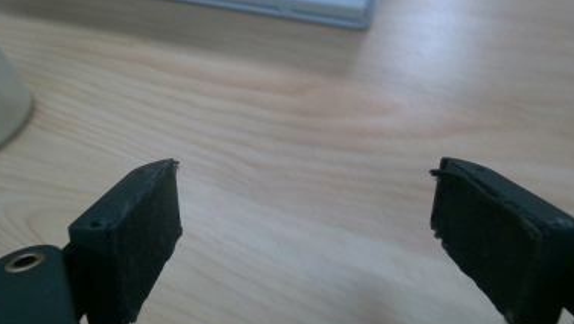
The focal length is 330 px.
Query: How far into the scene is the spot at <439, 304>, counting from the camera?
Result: I'd say 13.3 cm.
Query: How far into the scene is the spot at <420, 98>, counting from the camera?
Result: I'd say 19.3 cm.
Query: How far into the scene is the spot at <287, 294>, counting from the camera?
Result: I'd say 13.8 cm.
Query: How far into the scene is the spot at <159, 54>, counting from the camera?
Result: I'd say 23.0 cm.
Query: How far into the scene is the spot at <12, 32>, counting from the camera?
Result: I'd say 25.8 cm.
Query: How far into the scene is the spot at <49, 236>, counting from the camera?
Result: I'd say 15.7 cm.
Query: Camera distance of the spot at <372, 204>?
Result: 15.8 cm.
